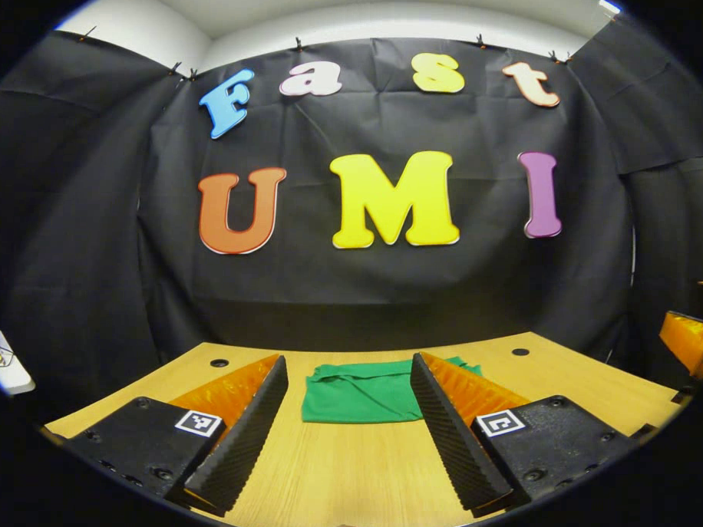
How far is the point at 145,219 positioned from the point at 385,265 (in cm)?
81.6

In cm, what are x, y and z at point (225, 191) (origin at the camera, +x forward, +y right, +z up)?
(66.4, -39.1, 25.6)

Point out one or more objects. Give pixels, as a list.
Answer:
- wooden bench [352,474]

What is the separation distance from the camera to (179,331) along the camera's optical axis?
0.65m

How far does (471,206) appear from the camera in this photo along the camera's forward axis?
2.160ft

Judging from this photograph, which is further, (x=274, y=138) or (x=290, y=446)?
(x=274, y=138)

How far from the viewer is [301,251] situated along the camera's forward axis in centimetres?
66.4

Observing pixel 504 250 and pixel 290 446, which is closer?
pixel 290 446

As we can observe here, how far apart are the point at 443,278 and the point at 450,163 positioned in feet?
1.29

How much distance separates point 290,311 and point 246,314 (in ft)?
0.45

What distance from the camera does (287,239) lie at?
26.15 inches

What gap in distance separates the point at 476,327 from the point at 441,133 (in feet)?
2.31

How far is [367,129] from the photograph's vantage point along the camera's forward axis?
64.8 centimetres

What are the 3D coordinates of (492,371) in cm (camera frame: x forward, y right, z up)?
(46.9, 34.2, -29.4)

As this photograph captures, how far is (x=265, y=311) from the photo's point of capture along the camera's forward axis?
655 mm

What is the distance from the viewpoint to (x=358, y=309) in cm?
65.8

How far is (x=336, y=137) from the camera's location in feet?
2.15
